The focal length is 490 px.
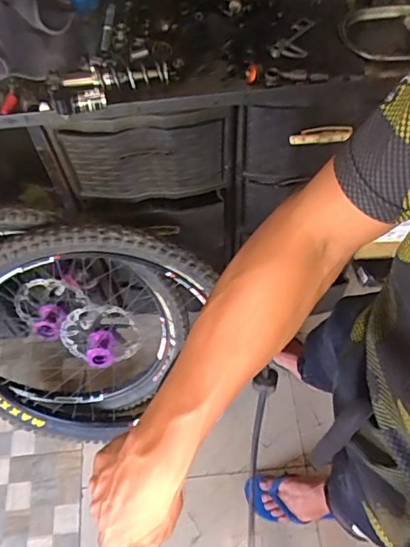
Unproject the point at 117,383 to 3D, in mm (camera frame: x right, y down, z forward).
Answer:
(-248, 308, 1408)

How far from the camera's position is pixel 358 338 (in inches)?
25.35

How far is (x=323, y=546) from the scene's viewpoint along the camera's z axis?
4.160 feet

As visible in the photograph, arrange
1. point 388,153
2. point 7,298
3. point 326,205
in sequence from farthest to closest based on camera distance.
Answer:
point 7,298, point 326,205, point 388,153

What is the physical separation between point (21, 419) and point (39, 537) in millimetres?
300

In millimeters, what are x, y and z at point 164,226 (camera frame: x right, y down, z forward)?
(-90, -105, 1076)

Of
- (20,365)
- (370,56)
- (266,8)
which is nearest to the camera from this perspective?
(370,56)

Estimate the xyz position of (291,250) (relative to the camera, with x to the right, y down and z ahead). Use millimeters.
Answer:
(68, -19, 390)

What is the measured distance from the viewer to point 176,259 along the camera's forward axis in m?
0.998

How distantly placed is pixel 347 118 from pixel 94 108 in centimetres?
45.1

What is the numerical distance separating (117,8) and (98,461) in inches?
33.83

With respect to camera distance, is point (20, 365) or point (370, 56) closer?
point (370, 56)

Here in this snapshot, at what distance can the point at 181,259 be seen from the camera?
1.001 metres

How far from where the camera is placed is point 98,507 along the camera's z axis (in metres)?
0.448

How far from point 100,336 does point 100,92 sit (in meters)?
0.601

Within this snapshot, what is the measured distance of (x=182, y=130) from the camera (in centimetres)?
87.5

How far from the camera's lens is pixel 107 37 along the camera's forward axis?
89.7 cm

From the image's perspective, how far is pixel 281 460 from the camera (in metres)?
1.343

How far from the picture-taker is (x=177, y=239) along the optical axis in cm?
109.9

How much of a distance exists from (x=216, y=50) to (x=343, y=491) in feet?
2.400

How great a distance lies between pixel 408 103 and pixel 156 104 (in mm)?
574

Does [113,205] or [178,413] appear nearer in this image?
[178,413]

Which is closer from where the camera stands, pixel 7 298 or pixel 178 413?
pixel 178 413
